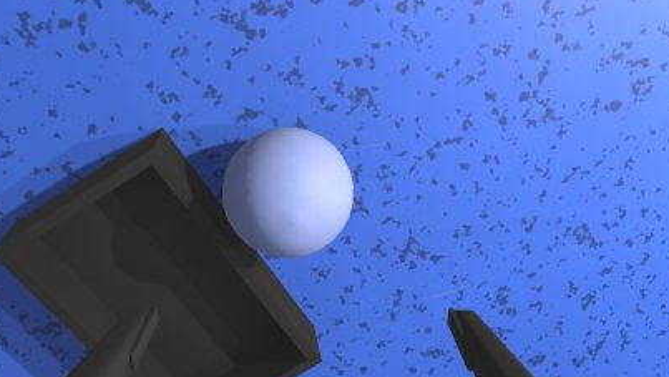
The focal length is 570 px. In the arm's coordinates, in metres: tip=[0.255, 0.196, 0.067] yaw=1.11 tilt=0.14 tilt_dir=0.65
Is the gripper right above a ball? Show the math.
Ball: at (288, 193)
Spot straight below the gripper: (272, 164)
Offset right in the picture ≈ 0.007 m
Offset up in the picture ≈ -0.011 m
Picture right, in the arm's axes = (cos(yaw), sin(yaw)) = (cos(1.11), sin(1.11)) = (0.445, 0.896)
Picture up, in the arm's axes = (-sin(yaw), cos(yaw)) = (-0.896, 0.445)
Move = offset right × picture right + offset up × picture up = 0.007 × (0.445, 0.896) + (-0.011) × (-0.896, 0.445) = (0.013, 0.001) m
Goal = tip + move = (0.255, 0.196) + (0.013, 0.001) = (0.268, 0.197) m
Length of the move = √(0.013² + 0.001²) = 0.013 m
Lined up (within 0.02 m)? 0.013 < 0.02, so yes
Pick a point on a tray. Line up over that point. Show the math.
Tray: at (173, 271)
Spot straight below the gripper: (272, 164)
Offset right in the picture ≈ -0.054 m
Offset up in the picture ≈ -0.083 m
Picture right, in the arm's axes = (cos(yaw), sin(yaw)) = (cos(1.11), sin(1.11)) = (0.445, 0.896)
Picture up, in the arm's axes = (-sin(yaw), cos(yaw)) = (-0.896, 0.445)
Move = offset right × picture right + offset up × picture up = -0.054 × (0.445, 0.896) + (-0.083) × (-0.896, 0.445) = (0.050, -0.085) m
Goal = tip + move = (0.255, 0.196) + (0.050, -0.085) = (0.305, 0.111) m
Length of the move = √(0.050² + (-0.085)²) = 0.099 m
Lined up to begin with (within 0.02 m)? 0.099 ≥ 0.02, so no
